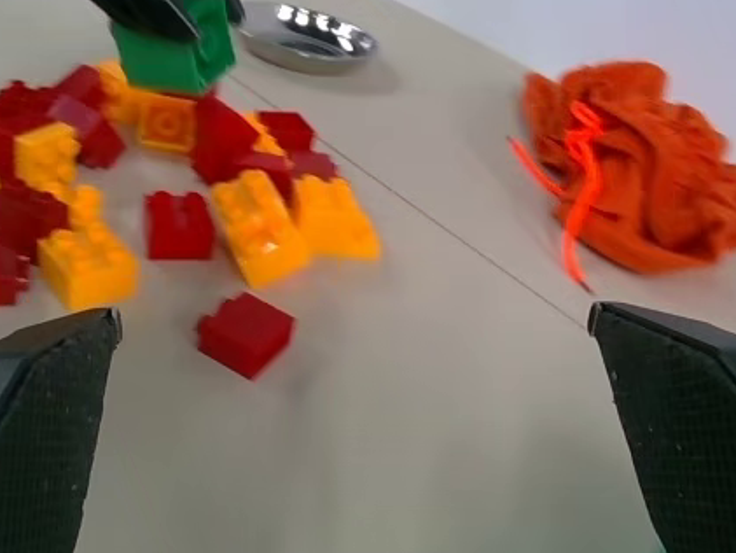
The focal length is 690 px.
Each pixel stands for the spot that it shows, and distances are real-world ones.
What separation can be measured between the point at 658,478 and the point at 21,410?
2.90 inches

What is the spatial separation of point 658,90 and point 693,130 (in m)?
0.120

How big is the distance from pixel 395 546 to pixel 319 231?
17.3 cm

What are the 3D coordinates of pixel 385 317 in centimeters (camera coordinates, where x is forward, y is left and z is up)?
(34.2, -0.8, -2.0)

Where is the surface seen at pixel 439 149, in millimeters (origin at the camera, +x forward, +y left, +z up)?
(529, -54, 96)

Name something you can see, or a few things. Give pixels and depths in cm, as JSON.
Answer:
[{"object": "green block", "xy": [173, 49], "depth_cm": 27.1}]

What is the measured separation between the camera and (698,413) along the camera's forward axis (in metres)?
0.078

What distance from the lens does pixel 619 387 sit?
0.318 feet

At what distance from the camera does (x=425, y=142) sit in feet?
1.741

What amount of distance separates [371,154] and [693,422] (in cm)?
42.1

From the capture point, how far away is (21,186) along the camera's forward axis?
0.954ft

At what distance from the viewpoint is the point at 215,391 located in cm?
27.2

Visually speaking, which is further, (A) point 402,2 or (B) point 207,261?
(A) point 402,2

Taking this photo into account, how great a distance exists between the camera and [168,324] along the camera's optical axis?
295 mm

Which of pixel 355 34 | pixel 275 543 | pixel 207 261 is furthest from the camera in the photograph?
pixel 355 34

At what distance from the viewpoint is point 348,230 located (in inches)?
14.44

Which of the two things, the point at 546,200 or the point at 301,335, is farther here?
the point at 546,200

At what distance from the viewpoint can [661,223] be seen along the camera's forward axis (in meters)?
0.444
